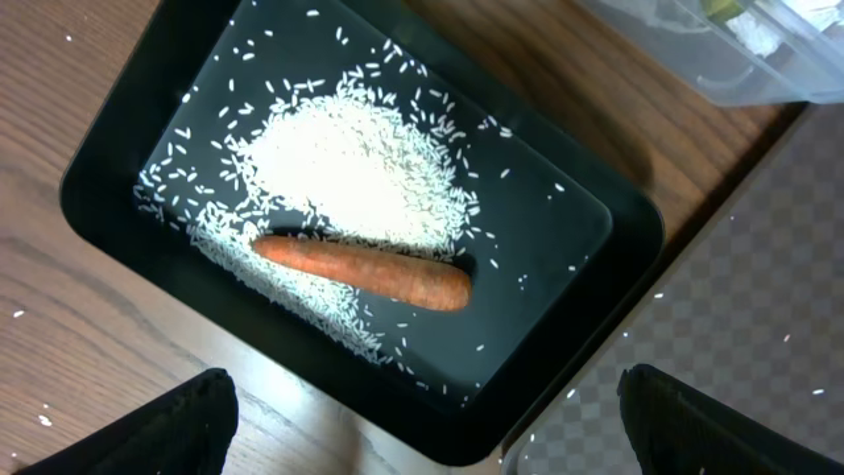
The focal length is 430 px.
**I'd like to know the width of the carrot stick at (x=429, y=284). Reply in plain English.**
To fit around the carrot stick at (x=429, y=284), the fingers should spread 2.2 centimetres.

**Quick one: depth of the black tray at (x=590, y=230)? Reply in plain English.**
From where the picture was taken, the black tray at (x=590, y=230) is about 25.8 centimetres away.

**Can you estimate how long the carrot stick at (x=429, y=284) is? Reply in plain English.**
The longest visible dimension of the carrot stick at (x=429, y=284) is 12.7 centimetres.

